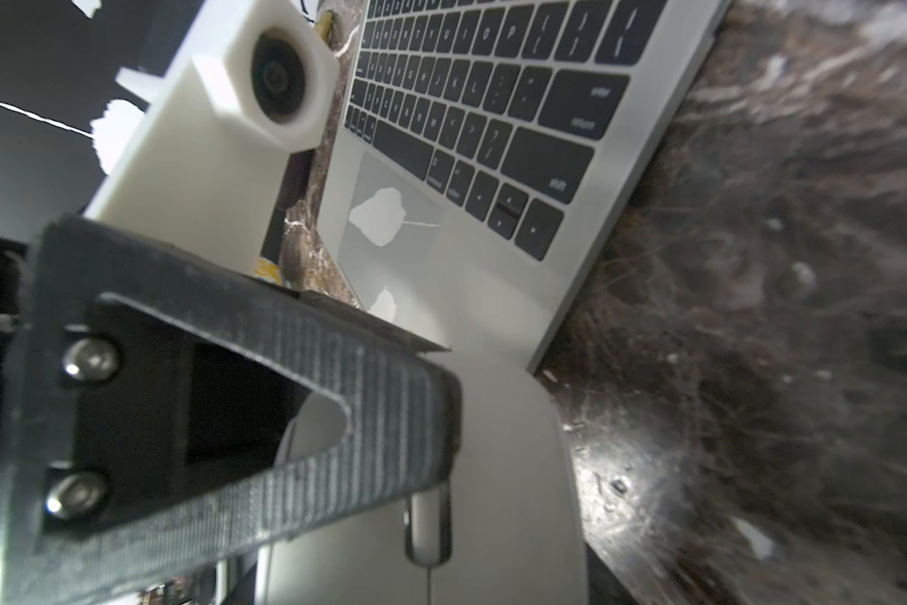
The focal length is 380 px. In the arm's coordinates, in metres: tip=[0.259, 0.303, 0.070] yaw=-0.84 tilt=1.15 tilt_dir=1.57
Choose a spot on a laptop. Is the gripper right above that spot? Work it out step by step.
Laptop: pixel (513, 97)
Going straight down, the gripper lands at: (426, 552)
Error right in the picture ≈ -0.004 m
Error up in the picture ≈ 0.144 m
Picture right, in the arm's axes = (cos(yaw), sin(yaw)) = (cos(-0.84), sin(-0.84)) = (0.667, -0.745)
Picture up, in the arm's axes = (-sin(yaw), cos(yaw)) = (0.745, 0.667)
Move = error right × picture right + error up × picture up = -0.004 × (0.667, -0.745) + 0.144 × (0.745, 0.667) = (0.105, 0.099) m
Goal = tip + move = (0.259, 0.303) + (0.105, 0.099) = (0.364, 0.402) m
Length of the move = √(0.105² + 0.099²) = 0.144 m
Lined up (within 0.02 m)? 0.144 ≥ 0.02, so no
